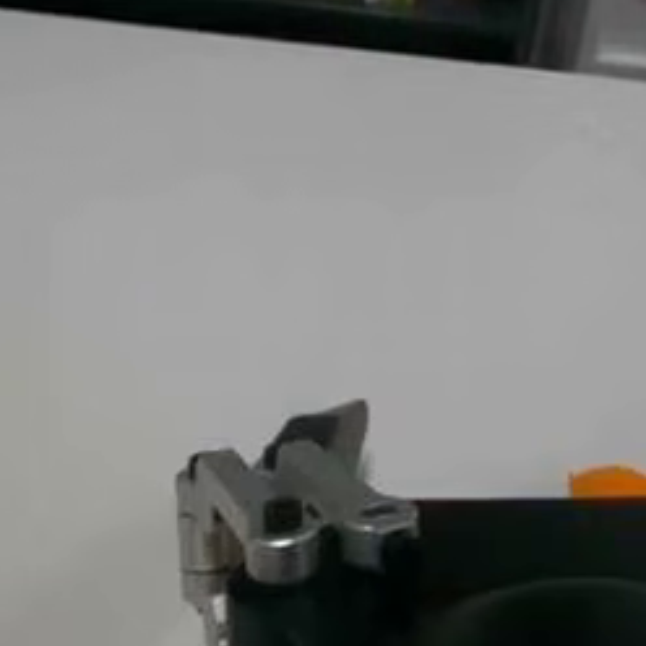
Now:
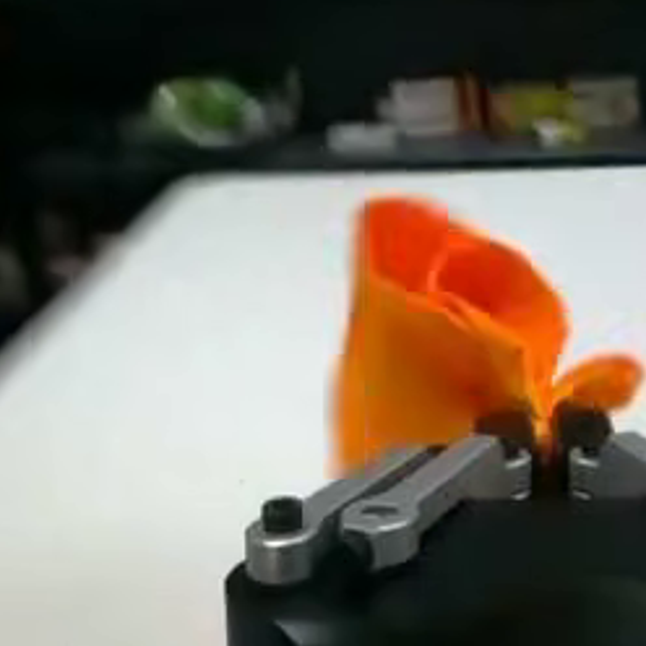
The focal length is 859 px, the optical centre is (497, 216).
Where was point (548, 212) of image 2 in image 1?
[246, 109]
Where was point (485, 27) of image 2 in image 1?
out of view
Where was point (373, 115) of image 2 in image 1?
out of view
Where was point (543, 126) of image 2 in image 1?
out of view
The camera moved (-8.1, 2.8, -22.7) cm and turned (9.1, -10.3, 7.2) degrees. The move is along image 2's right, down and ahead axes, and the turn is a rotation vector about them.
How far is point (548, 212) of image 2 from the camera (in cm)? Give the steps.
Match in image 1: (246, 109)
Lens distortion: small
Without the rotation = (246, 109) rotated by (-9.1, 10.3, -7.2) degrees = (405, 269)
Disparity in x = 405 - 548 = -143 px
Pixels from centre = 405 - 497 = -92 px
Depth = (focal length * move right - pixels from centre * move ahead) / disparity = (859 * (-8.1) - (-92) * (-22.7)) / (-143) = (-6957.9 - 2088.4) / (-143) = -9046.3 / (-143) = 63.3 cm
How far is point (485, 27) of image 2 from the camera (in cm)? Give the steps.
Match in image 1: out of view, so can't triangulate
Depth by eye: about 185.5 cm
